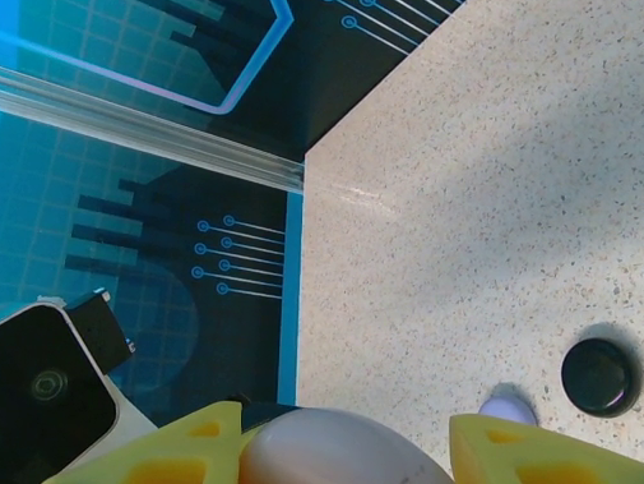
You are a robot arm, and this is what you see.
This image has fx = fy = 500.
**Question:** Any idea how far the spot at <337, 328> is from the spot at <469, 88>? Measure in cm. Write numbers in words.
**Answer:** Thirty-one centimetres

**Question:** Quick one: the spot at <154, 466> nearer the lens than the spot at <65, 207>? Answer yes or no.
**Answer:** Yes

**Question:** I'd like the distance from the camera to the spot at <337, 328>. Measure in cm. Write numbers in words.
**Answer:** Sixty-one centimetres

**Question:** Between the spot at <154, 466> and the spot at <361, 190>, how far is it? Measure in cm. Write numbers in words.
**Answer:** Fifty-seven centimetres

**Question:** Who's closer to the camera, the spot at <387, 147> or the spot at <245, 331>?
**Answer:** The spot at <387, 147>

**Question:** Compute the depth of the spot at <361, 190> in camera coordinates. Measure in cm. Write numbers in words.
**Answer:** Sixty-three centimetres

